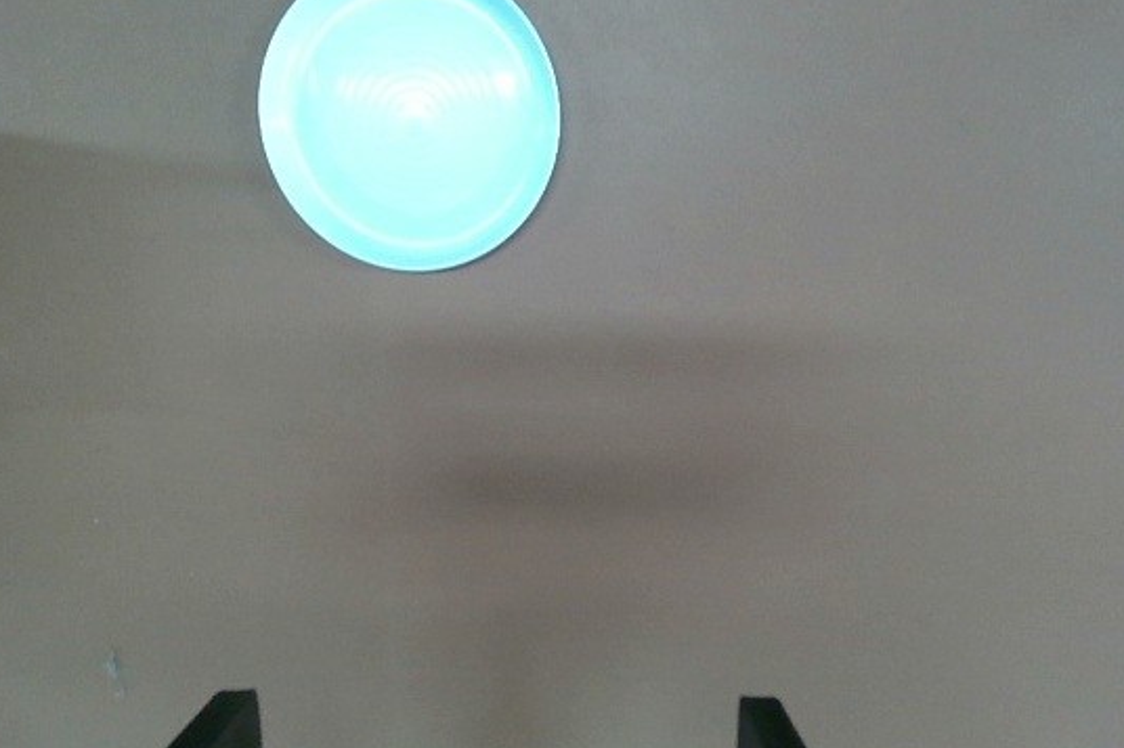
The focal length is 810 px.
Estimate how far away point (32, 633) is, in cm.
62.1
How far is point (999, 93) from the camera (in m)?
0.52
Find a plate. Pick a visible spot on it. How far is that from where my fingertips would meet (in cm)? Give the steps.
Where the fingertips would meet: at (507, 717), depth ~ 16.4 cm
Plate: at (409, 99), depth ~ 51.1 cm
Forward = object depth - fingertip depth = 51.1 - 16.4 = 34.7 cm
Right of the fingertips ~ -8.5 cm
Down from the fingertips ~ -26.4 cm
Total distance = sqrt(forward**2 + right**2 + down**2) = sqrt(34.7**2 + (-8.5)**2 + (-26.4)**2) = 44.4 cm
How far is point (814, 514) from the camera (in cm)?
59.7
